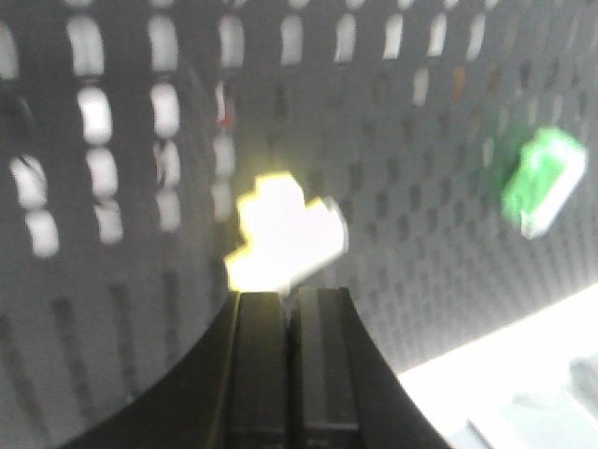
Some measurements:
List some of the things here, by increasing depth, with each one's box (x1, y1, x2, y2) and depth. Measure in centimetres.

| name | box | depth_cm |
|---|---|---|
| black perforated basket | [0, 0, 598, 449] | 12.4 |
| yellow block | [224, 172, 349, 293] | 16.0 |
| green block | [502, 128, 587, 239] | 20.6 |

